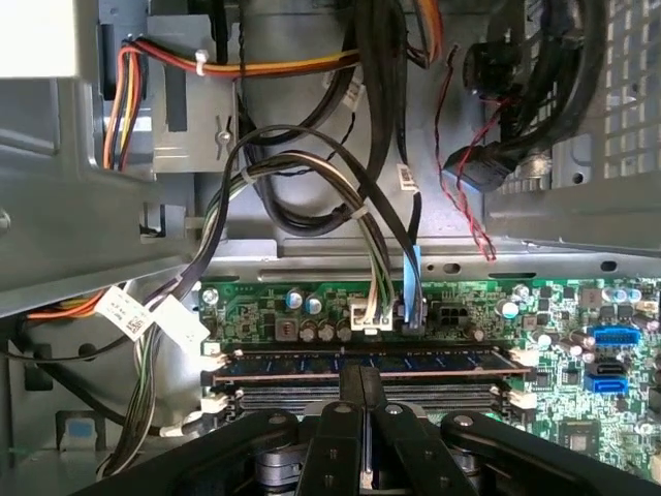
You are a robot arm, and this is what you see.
From the camera, how far is the dark stick at pixel (413, 361)? Reply in plain English.

Roughly 187 millimeters from the viewpoint.

Does the camera see the surface at (265, 214) from a shorter distance than the surface at (165, 97)?

no

Between the surface at (486, 181) and the surface at (430, 158), how much farther out is the latter? Reply in plain English.

By about 40 millimeters.

i need the depth for the surface at (454, 277)
Reply in plain English.

It's roughly 213 millimeters from the lens.

Give the range difference of the surface at (284, 383) relative to the surface at (354, 54). Reply in plain English.

24 millimeters farther.

I need the actual distance from the surface at (265, 214) to the dark stick at pixel (413, 361), not the on-screen one. Reply in plain English.

I'd say 104 millimeters.

